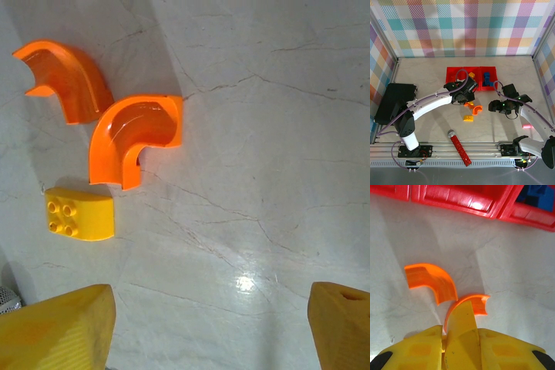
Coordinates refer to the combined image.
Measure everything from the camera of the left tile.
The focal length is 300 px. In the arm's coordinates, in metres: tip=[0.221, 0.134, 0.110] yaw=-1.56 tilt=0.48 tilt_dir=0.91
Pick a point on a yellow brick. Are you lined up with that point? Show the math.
Yellow brick: at (80, 213)
Going straight down, the gripper lands at: (273, 217)
Gap right in the image ≈ -0.139 m
Gap up in the image ≈ -0.005 m
Image right, in the arm's axes = (cos(yaw), sin(yaw)) = (cos(-1.56), sin(-1.56)) = (0.011, -1.000)
Image up, in the arm's axes = (-sin(yaw), cos(yaw)) = (1.000, 0.011)
Move = gap right × image right + gap up × image up = -0.139 × (0.011, -1.000) + (-0.005) × (1.000, 0.011) = (-0.007, 0.139) m
New position = tip + move = (0.221, 0.134) + (-0.007, 0.139) = (0.214, 0.273) m
Length of the move = √((-0.007)² + 0.139²) = 0.139 m
Lined up (within 0.02 m)? 0.139 ≥ 0.02, so no
